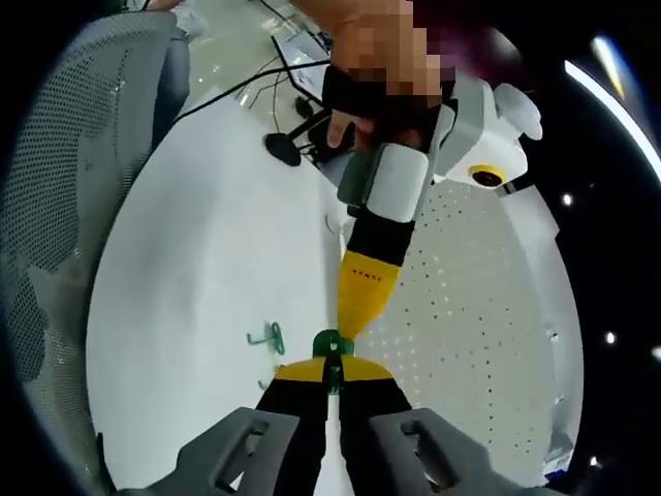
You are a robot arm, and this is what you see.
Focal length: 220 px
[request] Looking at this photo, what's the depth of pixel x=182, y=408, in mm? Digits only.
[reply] 133
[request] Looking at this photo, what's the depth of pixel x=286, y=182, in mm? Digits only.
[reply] 415
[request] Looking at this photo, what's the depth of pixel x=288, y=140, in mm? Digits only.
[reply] 413
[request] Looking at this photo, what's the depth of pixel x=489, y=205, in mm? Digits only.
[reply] 337
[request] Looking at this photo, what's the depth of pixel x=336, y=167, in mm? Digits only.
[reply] 2339
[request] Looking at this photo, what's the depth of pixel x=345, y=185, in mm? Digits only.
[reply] 113
